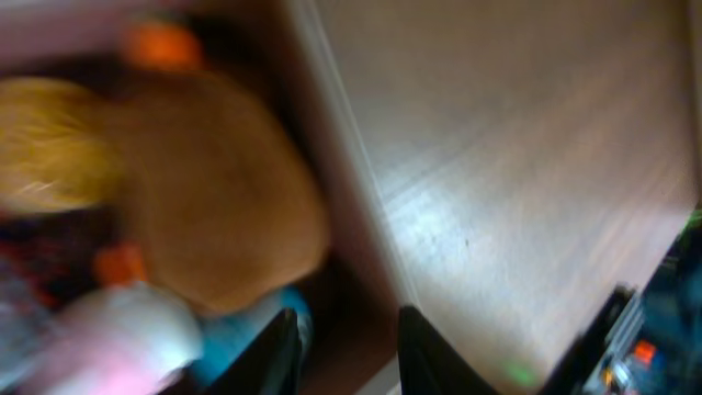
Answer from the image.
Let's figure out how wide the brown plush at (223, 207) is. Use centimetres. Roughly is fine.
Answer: 7
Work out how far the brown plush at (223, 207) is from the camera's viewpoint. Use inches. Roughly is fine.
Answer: 6
